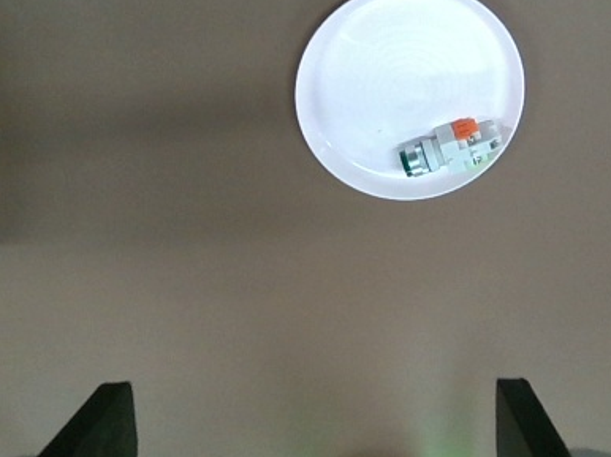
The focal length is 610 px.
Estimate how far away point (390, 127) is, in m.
0.52
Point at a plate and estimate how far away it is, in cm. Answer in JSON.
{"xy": [410, 59], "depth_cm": 49.5}
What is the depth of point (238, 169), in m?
0.54
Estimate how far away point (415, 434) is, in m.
0.68
